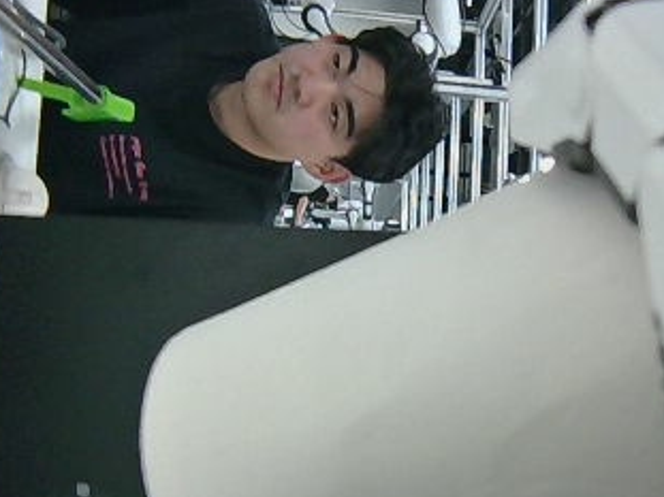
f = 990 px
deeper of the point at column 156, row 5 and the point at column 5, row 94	The point at column 156, row 5
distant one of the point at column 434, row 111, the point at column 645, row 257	The point at column 434, row 111
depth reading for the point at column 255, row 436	4.8 inches
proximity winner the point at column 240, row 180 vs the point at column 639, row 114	The point at column 639, row 114
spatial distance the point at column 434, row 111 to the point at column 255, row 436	47.7 inches
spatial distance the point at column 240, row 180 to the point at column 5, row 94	15.3 inches
